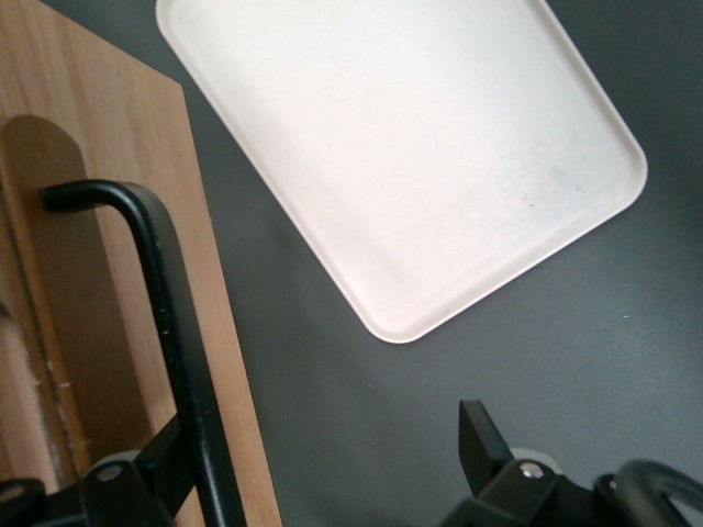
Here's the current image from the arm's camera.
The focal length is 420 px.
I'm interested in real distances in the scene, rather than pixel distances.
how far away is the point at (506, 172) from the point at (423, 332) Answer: About 15.5 cm
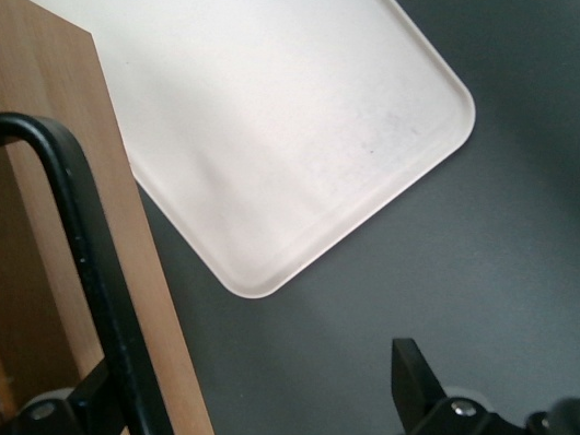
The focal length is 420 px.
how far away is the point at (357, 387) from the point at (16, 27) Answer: About 37.4 cm
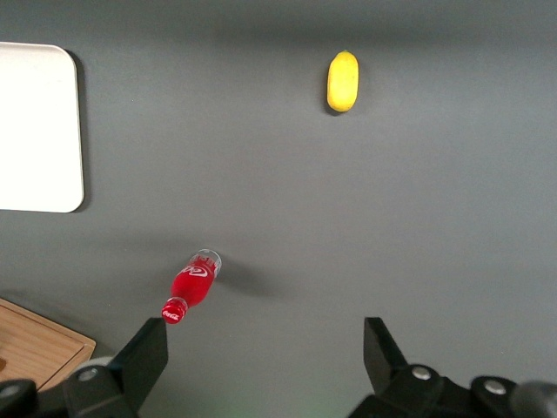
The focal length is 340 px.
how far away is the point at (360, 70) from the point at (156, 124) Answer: About 34.5 cm
